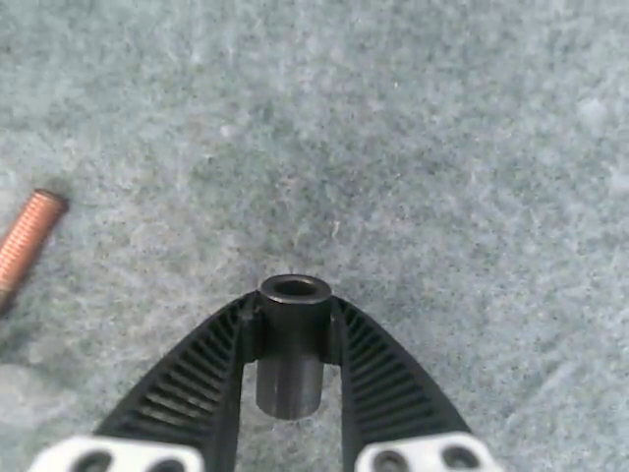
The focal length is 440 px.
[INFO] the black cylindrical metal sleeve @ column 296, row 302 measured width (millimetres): 17
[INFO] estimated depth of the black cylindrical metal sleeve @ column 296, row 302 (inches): 4
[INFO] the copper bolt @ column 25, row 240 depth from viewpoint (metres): 0.13
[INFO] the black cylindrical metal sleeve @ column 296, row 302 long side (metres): 0.04
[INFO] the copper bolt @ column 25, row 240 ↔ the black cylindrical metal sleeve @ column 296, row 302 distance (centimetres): 8
